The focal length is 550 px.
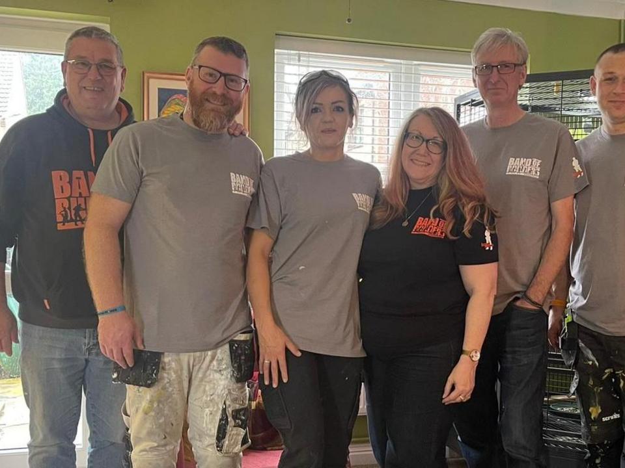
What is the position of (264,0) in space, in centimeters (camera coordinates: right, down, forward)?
(-23, -116, 277)

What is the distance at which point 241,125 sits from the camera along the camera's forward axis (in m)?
1.71

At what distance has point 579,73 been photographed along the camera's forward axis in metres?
2.24

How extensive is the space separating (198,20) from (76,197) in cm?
135

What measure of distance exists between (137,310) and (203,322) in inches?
7.4

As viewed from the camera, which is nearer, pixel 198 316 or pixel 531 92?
pixel 198 316

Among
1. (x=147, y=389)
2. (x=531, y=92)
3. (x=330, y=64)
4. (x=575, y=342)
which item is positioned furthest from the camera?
(x=330, y=64)

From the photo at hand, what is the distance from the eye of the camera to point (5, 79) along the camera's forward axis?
280 cm

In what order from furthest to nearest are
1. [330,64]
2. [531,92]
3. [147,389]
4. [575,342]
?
[330,64] > [531,92] > [575,342] > [147,389]

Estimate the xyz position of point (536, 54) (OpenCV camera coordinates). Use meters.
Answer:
(1.26, -1.01, 3.04)

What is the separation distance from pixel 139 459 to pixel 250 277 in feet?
1.87

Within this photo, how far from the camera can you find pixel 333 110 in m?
1.60

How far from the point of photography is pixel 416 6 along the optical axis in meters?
2.92

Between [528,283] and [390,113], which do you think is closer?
[528,283]

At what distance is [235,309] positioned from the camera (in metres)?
1.60

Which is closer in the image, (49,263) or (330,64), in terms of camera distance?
(49,263)

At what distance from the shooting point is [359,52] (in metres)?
2.97

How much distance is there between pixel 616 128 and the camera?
1.79 meters

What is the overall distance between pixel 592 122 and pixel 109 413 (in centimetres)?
243

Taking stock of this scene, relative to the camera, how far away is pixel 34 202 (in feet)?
5.71

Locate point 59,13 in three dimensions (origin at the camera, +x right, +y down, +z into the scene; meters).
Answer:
(-1.15, -1.01, 2.63)

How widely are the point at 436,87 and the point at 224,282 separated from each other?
80.3 inches

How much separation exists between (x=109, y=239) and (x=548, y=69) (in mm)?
2607
